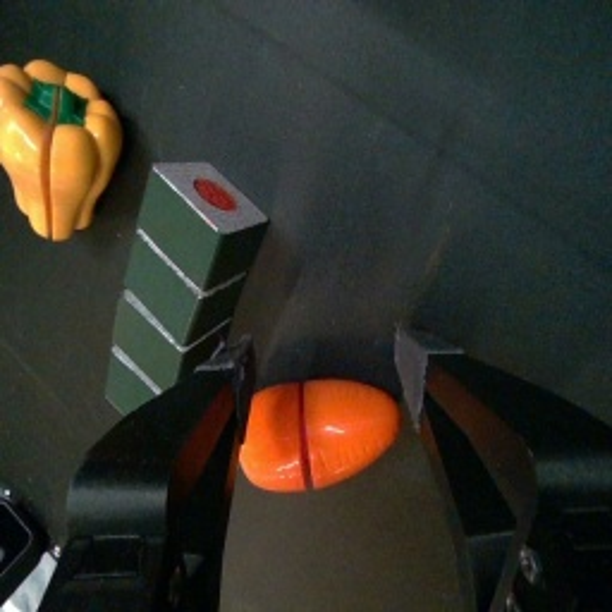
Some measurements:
Q1. From where the camera stands, is the point at 144,63 or the point at 529,484 closer? Return JSON.
A1. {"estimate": "point at 529,484"}

Q2. Judging from the image, how far is the point at 462,127 from the point at 582,309? Use mm. Return JSON.
A2. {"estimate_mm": 60}

Q3. Depth estimate for the point at 582,304, please. Use mm. Return JSON.
A3. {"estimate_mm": 123}

Q4. What depth does the camera see the point at 462,127 at? Use mm. Return JSON.
A4. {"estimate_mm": 128}

Q5. How long would a straight line from the point at 582,304 to the point at 144,63 be? Use mm. Return JSON.
A5. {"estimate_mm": 198}

Q6. camera to the point at 436,101 distance pls
Use mm. Return JSON.
A6. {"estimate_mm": 130}

Q7. the depth at the point at 539,314? Use mm. Return JSON.
A7. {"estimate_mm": 129}

